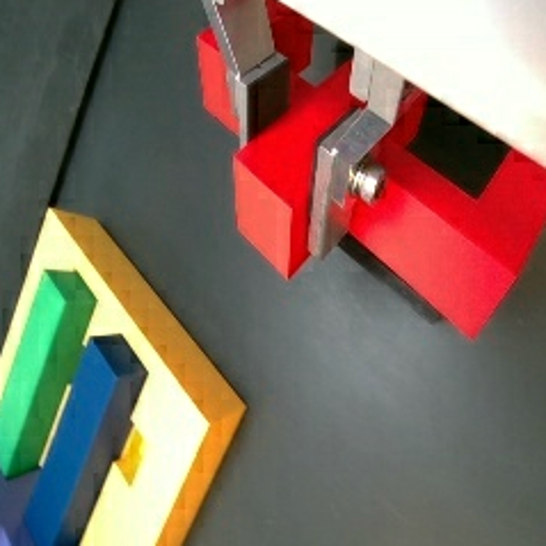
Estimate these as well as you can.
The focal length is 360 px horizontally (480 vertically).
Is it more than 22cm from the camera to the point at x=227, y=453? yes
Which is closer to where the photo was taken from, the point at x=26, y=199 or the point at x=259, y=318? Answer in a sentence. Between the point at x=26, y=199 and the point at x=259, y=318, the one more in the foreground is the point at x=259, y=318.
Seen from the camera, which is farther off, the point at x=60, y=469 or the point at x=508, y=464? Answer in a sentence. Of the point at x=60, y=469 and the point at x=508, y=464, the one with the larger depth is the point at x=60, y=469.
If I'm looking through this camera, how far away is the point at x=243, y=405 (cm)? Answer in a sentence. The camera depth at the point at x=243, y=405 is 28.5cm.
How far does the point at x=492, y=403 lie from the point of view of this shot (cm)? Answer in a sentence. In this image, the depth of the point at x=492, y=403 is roughly 21.6cm.
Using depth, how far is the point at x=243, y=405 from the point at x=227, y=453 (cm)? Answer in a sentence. The straight-line distance between the point at x=243, y=405 and the point at x=227, y=453 is 3.9cm.
